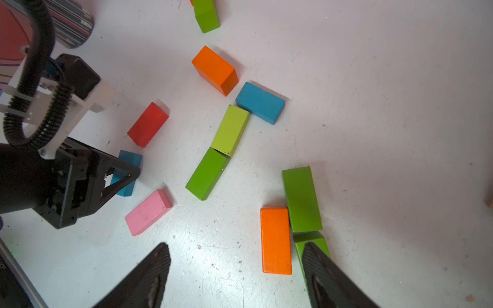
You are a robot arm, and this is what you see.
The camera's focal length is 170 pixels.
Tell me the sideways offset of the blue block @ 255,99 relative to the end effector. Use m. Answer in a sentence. The left-right offset of the blue block @ 255,99 with respect to the end effector is 0.021 meters right.
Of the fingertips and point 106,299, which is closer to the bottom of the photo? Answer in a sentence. Point 106,299 is closer to the bottom edge than the fingertips.
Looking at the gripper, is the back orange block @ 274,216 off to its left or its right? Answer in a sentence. Relative to the end effector, the back orange block @ 274,216 falls on the right.
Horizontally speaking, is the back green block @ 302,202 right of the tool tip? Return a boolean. true
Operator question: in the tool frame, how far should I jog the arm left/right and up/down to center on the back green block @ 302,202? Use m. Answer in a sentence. The alignment correction needed for the back green block @ 302,202 in the gripper's frame is 0.065 meters right and 0.034 meters down.
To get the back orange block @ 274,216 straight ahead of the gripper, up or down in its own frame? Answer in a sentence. In the gripper frame, the vertical direction toward the back orange block @ 274,216 is down.
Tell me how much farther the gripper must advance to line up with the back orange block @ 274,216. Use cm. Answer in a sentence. Along the tool axis, the back orange block @ 274,216 sits beyond the tool tip by 7.3 centimeters.
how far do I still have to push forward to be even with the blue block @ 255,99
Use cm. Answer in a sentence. Counting only the direction the gripper points, the blue block @ 255,99 is ahead of the jaw tips by 16.9 centimeters.
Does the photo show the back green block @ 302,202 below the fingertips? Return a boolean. False.
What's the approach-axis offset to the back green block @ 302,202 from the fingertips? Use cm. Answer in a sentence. Counting only the direction the gripper points, the back green block @ 302,202 is ahead of the jaw tips by 7.7 centimeters.
